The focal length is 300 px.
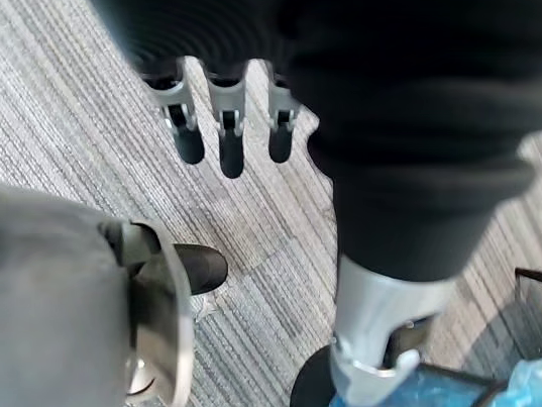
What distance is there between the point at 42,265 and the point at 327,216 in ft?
1.565

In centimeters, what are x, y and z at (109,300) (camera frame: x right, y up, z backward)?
(-4.5, -2.7, -8.4)

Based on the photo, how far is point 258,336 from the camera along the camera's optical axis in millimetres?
437

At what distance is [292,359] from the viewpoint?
0.453 metres

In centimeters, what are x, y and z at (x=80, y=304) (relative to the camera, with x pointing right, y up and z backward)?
(-4.7, -2.5, -7.4)

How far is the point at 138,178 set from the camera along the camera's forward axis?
0.404 metres

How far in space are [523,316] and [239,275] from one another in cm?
69.4

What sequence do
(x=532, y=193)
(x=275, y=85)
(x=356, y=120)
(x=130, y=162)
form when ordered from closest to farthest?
(x=356, y=120) < (x=275, y=85) < (x=130, y=162) < (x=532, y=193)

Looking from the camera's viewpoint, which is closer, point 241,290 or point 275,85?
point 275,85

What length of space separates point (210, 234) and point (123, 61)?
258mm

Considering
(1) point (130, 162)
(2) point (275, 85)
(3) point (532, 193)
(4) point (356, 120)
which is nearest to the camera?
(4) point (356, 120)

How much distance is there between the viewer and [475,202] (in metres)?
0.049

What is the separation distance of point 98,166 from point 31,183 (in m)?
0.073

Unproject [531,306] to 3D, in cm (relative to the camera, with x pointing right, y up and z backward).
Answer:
(61.5, -24.4, -71.7)

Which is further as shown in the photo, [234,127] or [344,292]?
[234,127]

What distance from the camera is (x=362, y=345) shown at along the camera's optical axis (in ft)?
0.219

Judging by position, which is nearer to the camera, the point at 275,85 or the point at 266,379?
the point at 275,85

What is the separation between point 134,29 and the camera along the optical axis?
0.219ft

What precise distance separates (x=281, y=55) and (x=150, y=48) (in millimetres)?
35

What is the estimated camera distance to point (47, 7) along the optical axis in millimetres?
396

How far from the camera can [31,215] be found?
77mm

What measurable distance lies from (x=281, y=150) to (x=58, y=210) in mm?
109

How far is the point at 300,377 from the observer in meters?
0.450
